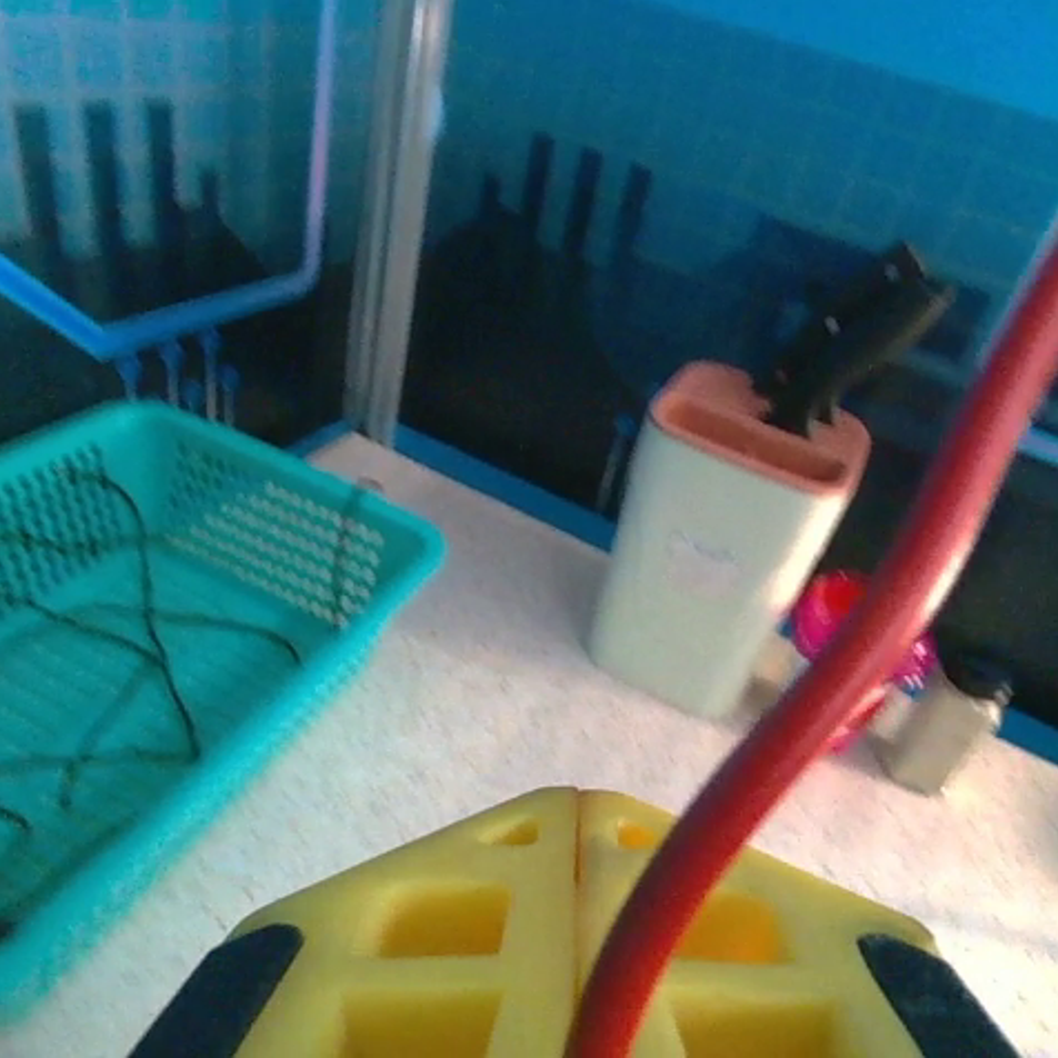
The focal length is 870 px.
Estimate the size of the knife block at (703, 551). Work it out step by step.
Real span ≈ 21.0 cm
Edge pixels: (638, 687), (766, 420)
Span in the image = √((766 - 638)² + (687 - 420)²) = 296 px
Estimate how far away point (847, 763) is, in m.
0.611
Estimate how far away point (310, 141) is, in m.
0.660
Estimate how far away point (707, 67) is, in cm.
61.2
